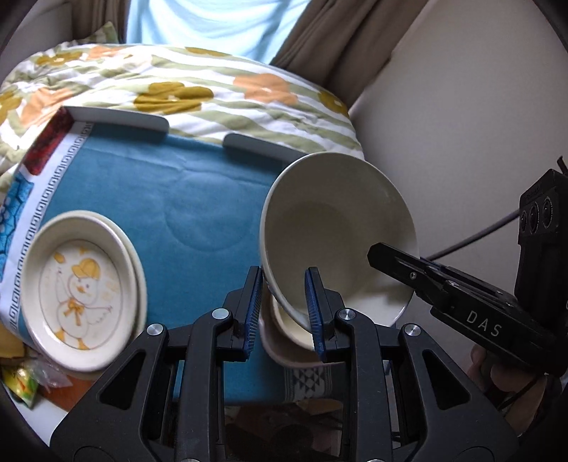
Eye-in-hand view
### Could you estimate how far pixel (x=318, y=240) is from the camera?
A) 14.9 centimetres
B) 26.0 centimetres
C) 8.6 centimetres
A)

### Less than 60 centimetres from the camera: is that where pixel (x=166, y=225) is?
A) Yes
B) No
A)

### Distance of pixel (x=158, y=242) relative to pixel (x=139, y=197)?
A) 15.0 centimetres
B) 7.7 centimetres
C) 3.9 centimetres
B)

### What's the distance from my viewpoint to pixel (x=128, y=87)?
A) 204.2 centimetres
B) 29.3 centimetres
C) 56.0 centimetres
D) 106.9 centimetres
C)

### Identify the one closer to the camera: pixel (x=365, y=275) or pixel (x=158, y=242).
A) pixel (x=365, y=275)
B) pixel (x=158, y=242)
A)

